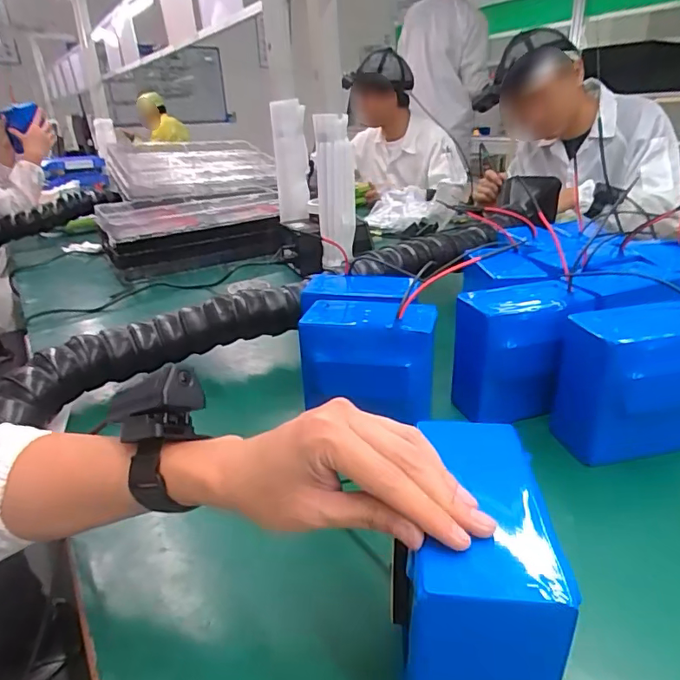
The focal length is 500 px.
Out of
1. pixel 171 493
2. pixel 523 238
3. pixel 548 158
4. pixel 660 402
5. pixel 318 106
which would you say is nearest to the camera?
pixel 171 493

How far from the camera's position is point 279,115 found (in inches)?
41.51

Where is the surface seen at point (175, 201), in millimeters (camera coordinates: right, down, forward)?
(-433, -365, 1331)

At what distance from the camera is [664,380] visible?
18.42 inches

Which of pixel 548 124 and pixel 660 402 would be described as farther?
pixel 548 124

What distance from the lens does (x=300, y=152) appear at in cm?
112.1

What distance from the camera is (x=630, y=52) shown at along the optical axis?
88.99 inches

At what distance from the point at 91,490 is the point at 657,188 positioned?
1289 mm

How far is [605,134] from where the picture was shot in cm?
125.0

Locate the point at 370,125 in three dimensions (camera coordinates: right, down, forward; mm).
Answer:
(121, -834, 1944)

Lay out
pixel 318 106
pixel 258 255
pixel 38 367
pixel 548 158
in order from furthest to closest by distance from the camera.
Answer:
1. pixel 548 158
2. pixel 258 255
3. pixel 318 106
4. pixel 38 367

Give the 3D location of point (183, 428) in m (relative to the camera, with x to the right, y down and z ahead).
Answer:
(-0.105, 0.059, 0.340)

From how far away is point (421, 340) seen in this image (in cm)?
49.7

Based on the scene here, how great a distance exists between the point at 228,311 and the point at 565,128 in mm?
1044

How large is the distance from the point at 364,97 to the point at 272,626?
6.030 ft

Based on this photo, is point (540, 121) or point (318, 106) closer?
point (318, 106)

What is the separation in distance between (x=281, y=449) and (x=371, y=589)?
18.3 centimetres

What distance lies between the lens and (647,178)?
1152 millimetres

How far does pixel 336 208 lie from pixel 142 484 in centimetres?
81.3

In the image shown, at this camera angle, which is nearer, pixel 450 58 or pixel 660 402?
pixel 660 402

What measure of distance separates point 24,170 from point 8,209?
208mm

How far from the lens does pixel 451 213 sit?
140.5cm

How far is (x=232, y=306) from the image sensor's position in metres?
0.72
